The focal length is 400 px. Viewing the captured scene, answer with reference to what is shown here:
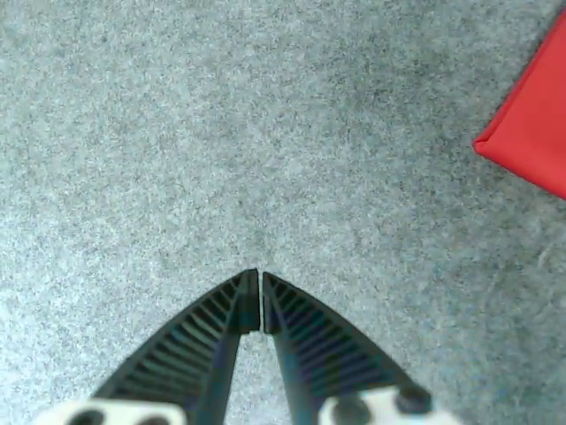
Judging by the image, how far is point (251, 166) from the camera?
10.66 inches

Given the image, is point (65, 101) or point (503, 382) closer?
point (503, 382)

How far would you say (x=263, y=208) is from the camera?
0.889 ft

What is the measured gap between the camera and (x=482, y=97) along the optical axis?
246 mm

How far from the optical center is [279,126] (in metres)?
0.267

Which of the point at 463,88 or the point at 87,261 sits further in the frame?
the point at 87,261

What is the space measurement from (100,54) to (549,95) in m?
0.292

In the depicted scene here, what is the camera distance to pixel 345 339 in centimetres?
9.7

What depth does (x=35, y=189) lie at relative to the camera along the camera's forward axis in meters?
0.299

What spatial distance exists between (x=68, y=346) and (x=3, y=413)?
0.283 ft

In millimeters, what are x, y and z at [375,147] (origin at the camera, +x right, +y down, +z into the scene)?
(60, -42, 257)

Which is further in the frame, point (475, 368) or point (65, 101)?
point (65, 101)

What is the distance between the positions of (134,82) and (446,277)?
9.75 inches

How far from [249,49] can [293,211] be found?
0.112m

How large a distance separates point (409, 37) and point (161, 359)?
240mm

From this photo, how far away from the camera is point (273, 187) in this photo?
26.9cm

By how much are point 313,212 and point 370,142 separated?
5.9 cm

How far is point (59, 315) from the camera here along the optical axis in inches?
11.85

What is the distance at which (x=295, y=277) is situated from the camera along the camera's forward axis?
0.270 m

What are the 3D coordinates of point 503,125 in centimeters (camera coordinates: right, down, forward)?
(13.1, -5.2, 23.7)

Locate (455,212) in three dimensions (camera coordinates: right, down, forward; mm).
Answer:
(109, 0, 251)
